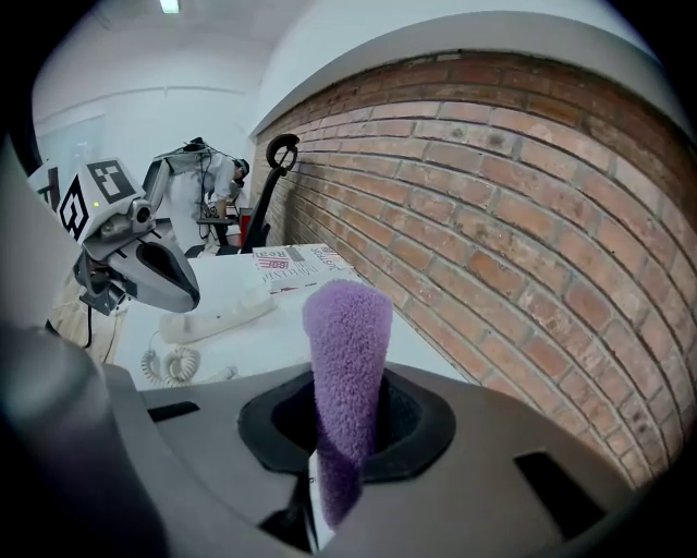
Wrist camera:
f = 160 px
depth reading for the point at (361, 230):
50.8cm.
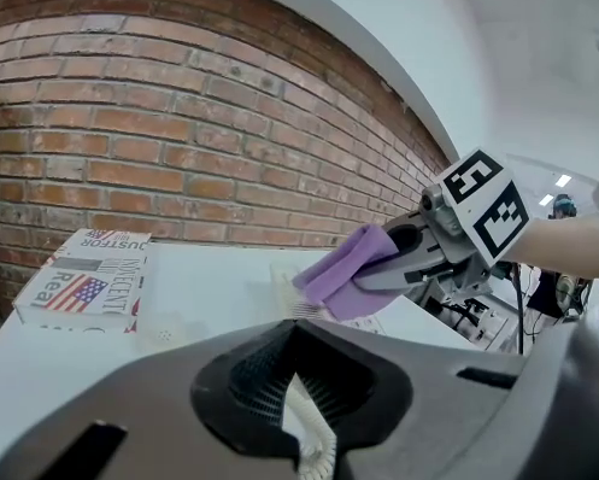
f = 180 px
depth reading for the point at (263, 279):
39.0cm.
